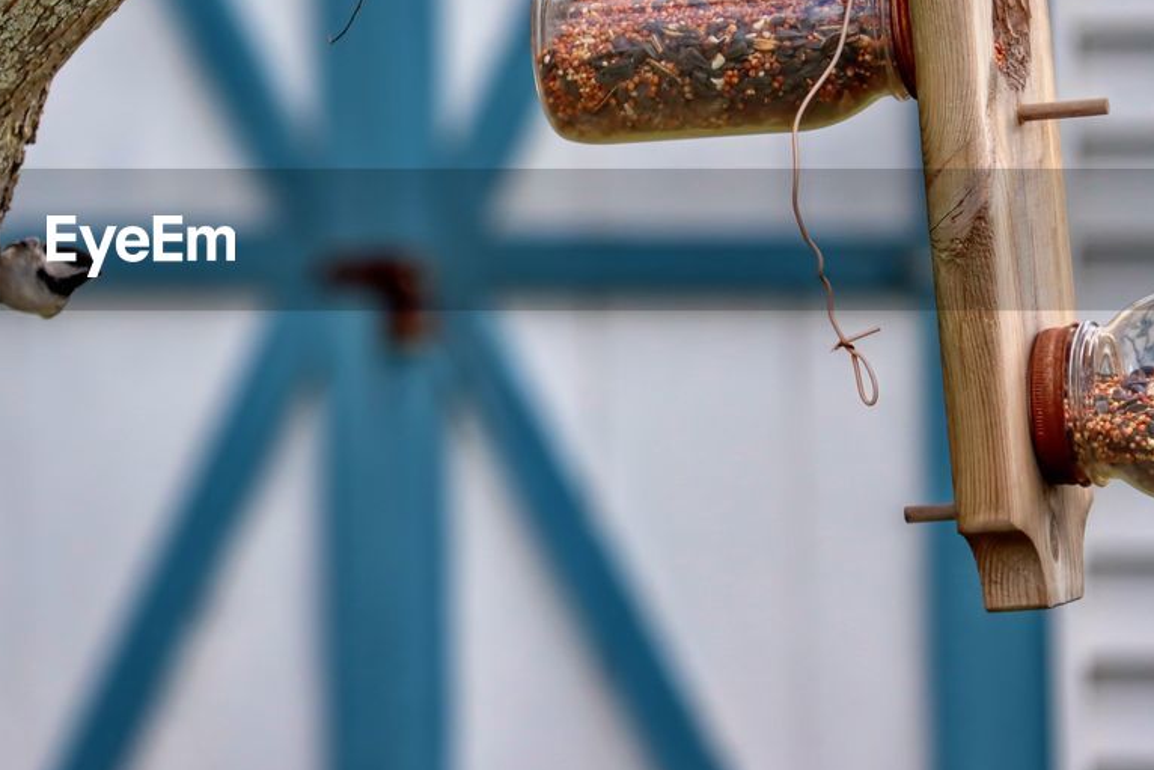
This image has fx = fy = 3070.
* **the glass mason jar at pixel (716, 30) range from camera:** 114.7 cm
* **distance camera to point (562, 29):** 117.3 cm
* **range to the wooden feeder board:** 106.7 cm
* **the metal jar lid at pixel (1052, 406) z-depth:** 110.3 cm
